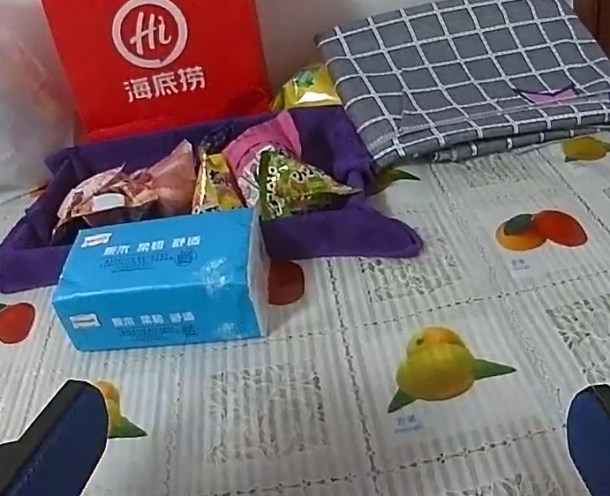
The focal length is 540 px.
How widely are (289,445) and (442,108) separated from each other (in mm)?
395

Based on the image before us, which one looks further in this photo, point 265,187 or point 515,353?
point 265,187

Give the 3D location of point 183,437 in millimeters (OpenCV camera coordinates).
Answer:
(-80, 123, 333)

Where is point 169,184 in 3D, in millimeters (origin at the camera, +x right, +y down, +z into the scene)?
(-126, -59, 491)

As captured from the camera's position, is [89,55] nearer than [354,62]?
Yes

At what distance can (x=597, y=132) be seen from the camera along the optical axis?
0.55 metres

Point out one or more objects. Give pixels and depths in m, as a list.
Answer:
- folded grey checked cloth (470, 71): 0.597 m
- purple cloth (37, 239): 0.496 m
- red paper bag (152, 27): 0.537 m
- blue tissue pack (165, 279): 0.370 m
- fruit-print tablecloth (417, 469): 0.292 m
- yellow packet (306, 85): 0.619 m

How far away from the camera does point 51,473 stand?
0.09 metres

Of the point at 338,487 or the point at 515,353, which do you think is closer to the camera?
the point at 338,487

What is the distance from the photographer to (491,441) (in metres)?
0.29

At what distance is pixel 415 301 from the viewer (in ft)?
1.31

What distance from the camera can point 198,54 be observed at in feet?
1.84

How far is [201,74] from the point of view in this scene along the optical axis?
57.7 cm

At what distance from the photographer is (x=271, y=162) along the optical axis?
1.531ft

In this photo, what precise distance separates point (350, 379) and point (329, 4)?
0.50 m

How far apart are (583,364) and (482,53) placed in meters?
0.43

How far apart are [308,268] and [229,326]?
9.1 cm

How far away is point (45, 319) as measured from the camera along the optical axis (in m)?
0.44
